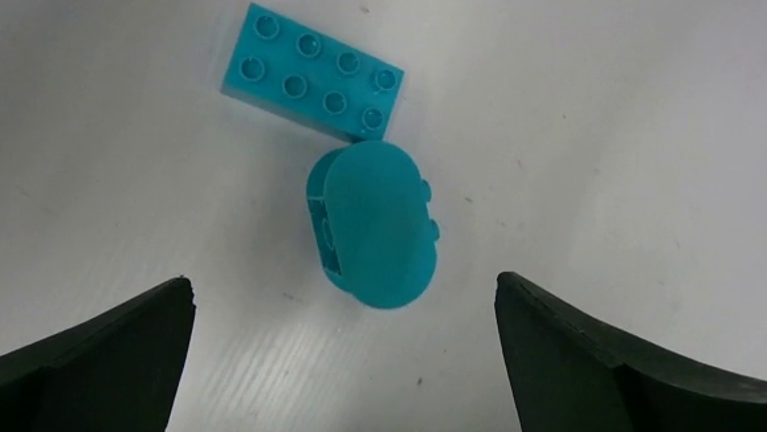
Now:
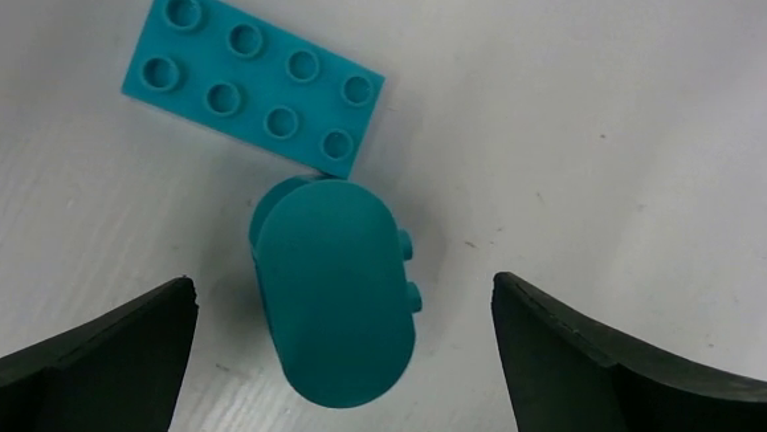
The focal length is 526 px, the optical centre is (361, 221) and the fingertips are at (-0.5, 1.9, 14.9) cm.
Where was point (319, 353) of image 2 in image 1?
[368, 267]
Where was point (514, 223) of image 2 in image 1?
[500, 183]
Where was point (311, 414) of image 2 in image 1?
[356, 332]
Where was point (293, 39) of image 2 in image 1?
[341, 44]
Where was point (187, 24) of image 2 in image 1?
[270, 35]
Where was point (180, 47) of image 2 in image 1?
[265, 50]
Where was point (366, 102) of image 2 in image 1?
[392, 88]
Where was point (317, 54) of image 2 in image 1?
[358, 55]
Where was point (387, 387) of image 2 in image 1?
[416, 295]
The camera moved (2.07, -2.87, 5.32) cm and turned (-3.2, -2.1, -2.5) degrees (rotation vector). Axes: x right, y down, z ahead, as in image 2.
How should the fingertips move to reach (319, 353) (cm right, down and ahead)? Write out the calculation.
Match in image 1: (368, 267)
Lens distortion: small
With the camera's turn undone = (368, 267) rotated by (3.2, 2.1, 2.5) degrees = (386, 238)
Disparity in y = 238 - 353 = -115 px
Pixels from centre = 238 - 221 = 17 px
Depth = (focal length · move down - pixels from centre · move ahead) / disparity = (526 · (-2.87) - 17 · 5.32) / (-115) = (-1509.62 - 90.44) / (-115) = -1600.06 / (-115) = 13.9 cm
Right of the camera = (x - centre x) · depth / focal length = (319 - 361) · 13.9 / 526 = -1.1 cm
Down from the camera = (y - centre y) · depth / focal length = (353 - 221) · 13.9 / 526 = 3.5 cm
From the fingertips = (right, down, depth) - fingertips = (-1.1, 3.5, 13.9) - (-0.5, 1.9, 14.9) = (-0.6, 1.6, -1.0) cm
Would closing now pinch that exact spot? yes
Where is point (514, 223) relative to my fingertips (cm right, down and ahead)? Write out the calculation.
Match in image 1: (500, 183)
Lens distortion: small
With the camera's turn undone = (500, 183) rotated by (3.2, 2.1, 2.5) degrees = (524, 159)
Disparity in y = 159 - 223 = -64 px
Pixels from centre = 159 - 221 = -62 px
Depth = (focal length · move down - pixels from centre · move ahead) / disparity = (526 · (-2.87) - (-62) · 5.32) / (-64) = (-1509.62 - (-329.84)) / (-64) = -1179.78 / (-64) = 18.4 cm
Right of the camera = (x - centre x) · depth / focal length = (514 - 361) · 18.4 / 526 = 5.4 cm
Down from the camera = (y - centre y) · depth / focal length = (223 - 221) · 18.4 / 526 = 0.1 cm
From the fingertips = (right, down, depth) - fingertips = (5.4, 0.1, 18.4) - (-0.5, 1.9, 14.9) = (5.9, -1.8, 3.5) cm
Would closing now pinch that exact spot? no
